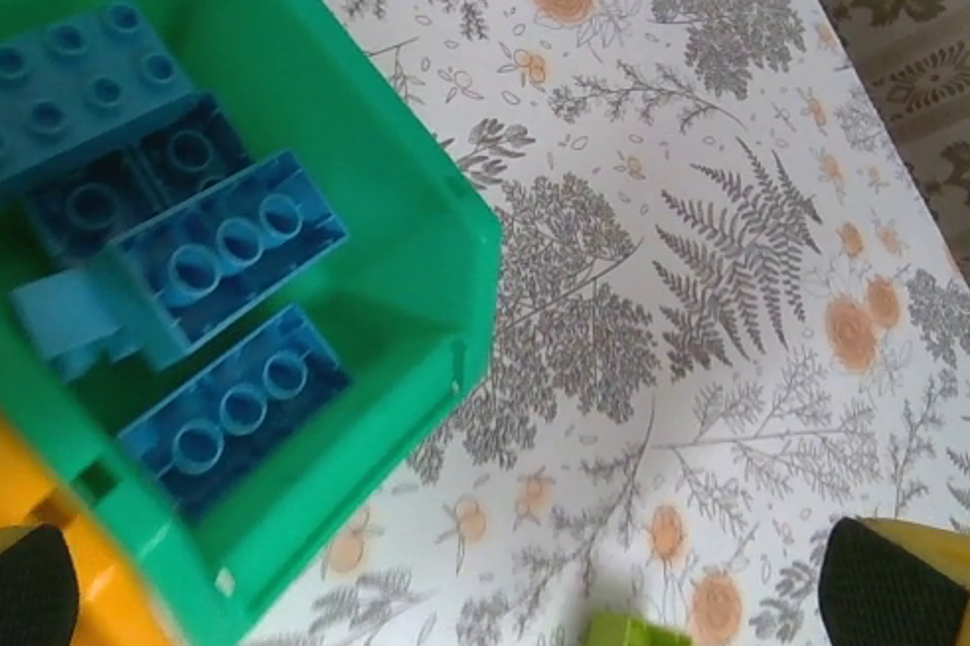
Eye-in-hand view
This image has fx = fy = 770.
Sweeping your eyes left to right across the picture, which one do you see second, the blue brick located at (14, 113) or the blue lego located at (230, 415)?
the blue lego
When adding a border on one side to centre the blue lego located at (230, 415), which side gets the border, left or right?
left
